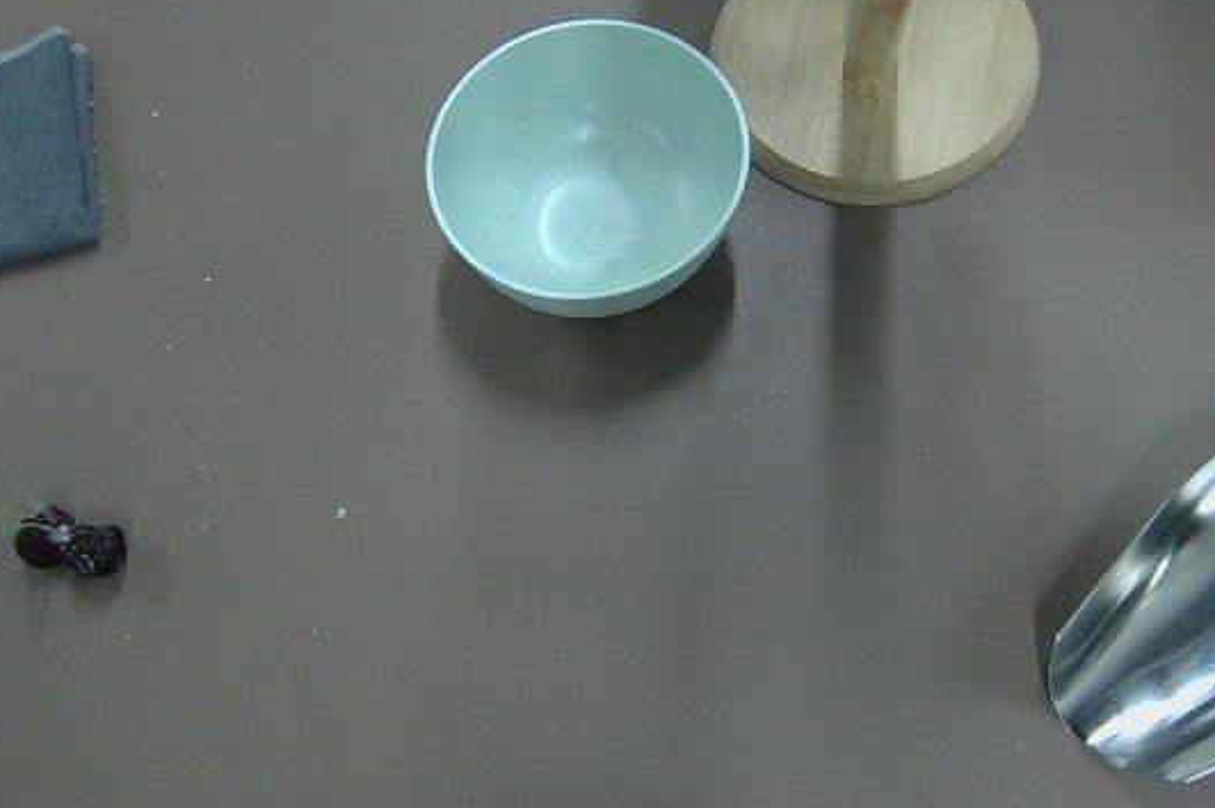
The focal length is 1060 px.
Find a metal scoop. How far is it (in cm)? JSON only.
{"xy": [1184, 667], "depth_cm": 39.1}
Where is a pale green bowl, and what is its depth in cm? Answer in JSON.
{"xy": [590, 147], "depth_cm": 48.4}
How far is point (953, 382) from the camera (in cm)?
45.3
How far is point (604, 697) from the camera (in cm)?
43.2
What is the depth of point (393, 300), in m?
0.491
